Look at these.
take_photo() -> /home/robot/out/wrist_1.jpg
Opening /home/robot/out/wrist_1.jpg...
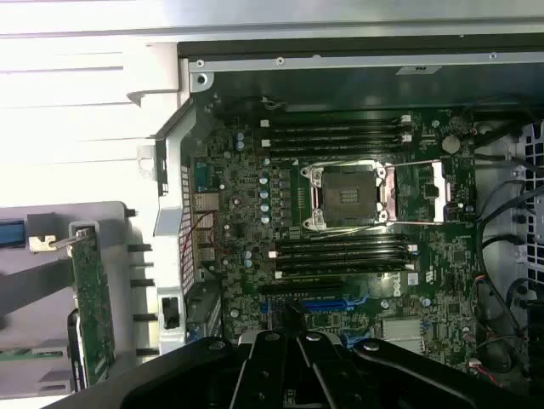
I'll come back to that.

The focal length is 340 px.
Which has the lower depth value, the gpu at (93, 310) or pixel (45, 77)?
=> gpu at (93, 310)
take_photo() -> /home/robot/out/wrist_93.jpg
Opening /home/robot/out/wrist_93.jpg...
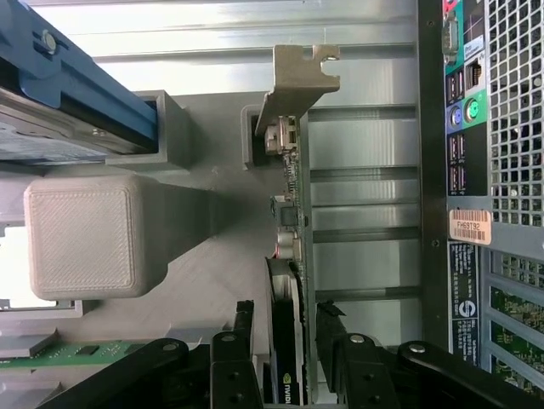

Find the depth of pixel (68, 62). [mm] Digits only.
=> 98
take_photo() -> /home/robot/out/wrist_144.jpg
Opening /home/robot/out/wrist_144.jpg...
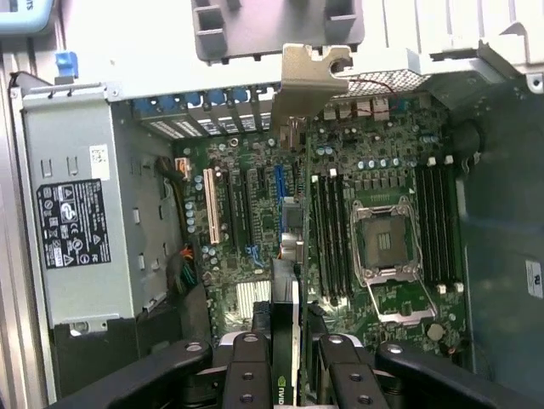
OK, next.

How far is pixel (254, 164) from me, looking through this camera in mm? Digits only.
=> 396
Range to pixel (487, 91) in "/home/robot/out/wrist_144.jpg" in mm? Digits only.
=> 283
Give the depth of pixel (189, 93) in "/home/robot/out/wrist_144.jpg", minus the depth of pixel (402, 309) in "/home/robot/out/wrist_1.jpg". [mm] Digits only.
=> -97
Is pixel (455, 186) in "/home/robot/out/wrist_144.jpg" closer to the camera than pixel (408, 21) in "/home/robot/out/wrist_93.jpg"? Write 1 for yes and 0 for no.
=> 0
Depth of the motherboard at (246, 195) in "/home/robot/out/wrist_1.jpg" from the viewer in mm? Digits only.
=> 357
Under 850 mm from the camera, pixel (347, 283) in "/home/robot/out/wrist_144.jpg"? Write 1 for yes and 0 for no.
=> 1
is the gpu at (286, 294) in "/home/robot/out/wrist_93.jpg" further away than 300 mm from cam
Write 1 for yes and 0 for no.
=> 0
